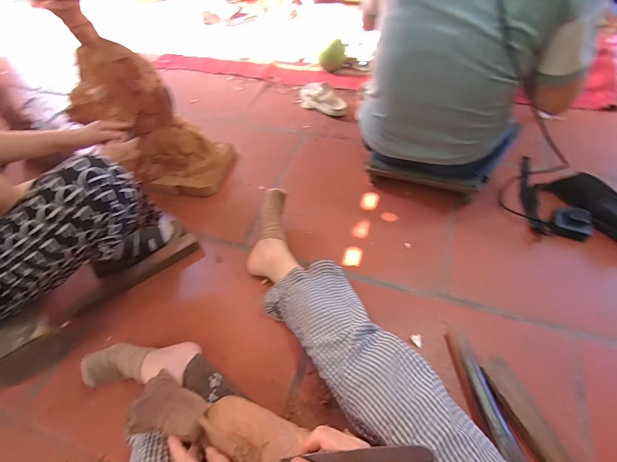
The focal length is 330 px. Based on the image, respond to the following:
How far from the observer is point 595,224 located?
812 millimetres

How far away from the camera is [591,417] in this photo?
1.978 feet

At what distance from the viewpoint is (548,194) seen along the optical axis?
0.886 metres

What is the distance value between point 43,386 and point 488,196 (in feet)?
3.748

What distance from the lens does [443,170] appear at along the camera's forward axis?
2.887ft

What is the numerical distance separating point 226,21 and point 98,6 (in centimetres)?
83.0

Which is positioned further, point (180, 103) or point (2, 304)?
point (180, 103)

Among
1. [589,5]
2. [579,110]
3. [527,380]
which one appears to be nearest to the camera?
[589,5]

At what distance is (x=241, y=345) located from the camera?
0.716 m

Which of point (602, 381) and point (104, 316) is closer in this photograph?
point (602, 381)

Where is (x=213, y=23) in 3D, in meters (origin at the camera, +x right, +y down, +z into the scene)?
(-0.504, -1.104, 1.740)

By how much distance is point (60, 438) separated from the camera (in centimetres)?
63.3

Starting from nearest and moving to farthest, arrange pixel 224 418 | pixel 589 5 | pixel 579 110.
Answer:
pixel 224 418 < pixel 589 5 < pixel 579 110

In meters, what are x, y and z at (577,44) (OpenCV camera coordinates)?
(0.463, -0.322, 0.566)

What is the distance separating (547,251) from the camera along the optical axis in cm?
79.7

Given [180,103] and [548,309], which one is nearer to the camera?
[548,309]

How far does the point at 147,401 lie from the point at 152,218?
1.319ft

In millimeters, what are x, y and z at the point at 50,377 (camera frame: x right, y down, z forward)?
(-540, 308, 686)

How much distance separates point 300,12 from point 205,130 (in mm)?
946

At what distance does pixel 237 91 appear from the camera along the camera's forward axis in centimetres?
135.4

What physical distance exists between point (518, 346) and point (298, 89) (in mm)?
1108

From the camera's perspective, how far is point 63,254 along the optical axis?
55.1cm

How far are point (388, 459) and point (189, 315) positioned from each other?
1.868 ft
